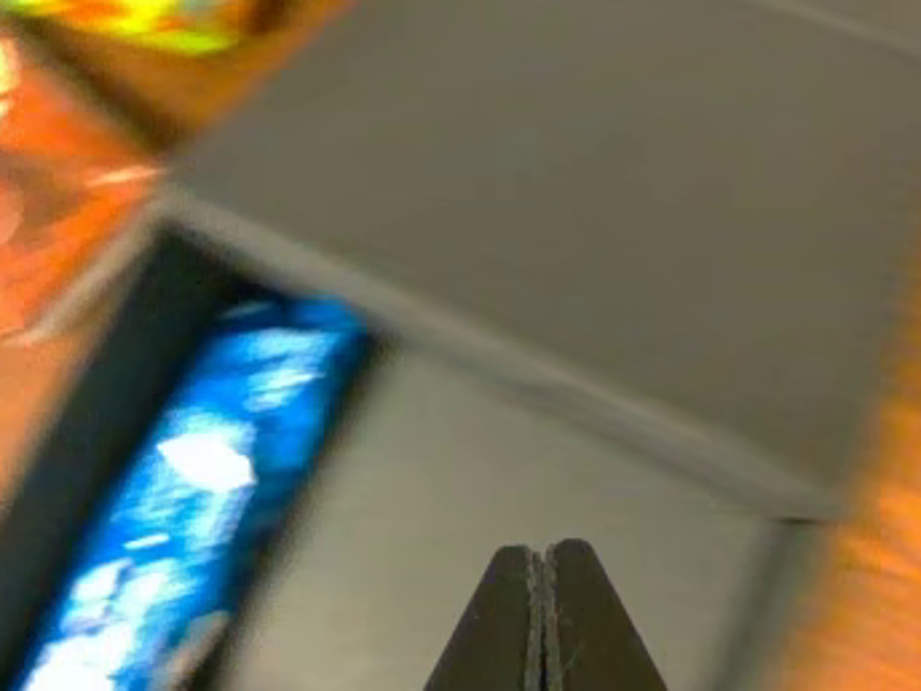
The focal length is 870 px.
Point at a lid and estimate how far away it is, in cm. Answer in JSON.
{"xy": [587, 156], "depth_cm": 25.6}
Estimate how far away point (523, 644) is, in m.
0.070
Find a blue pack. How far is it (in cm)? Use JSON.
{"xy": [220, 467], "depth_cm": 25.5}
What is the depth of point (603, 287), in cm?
22.8
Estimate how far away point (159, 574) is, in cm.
25.0
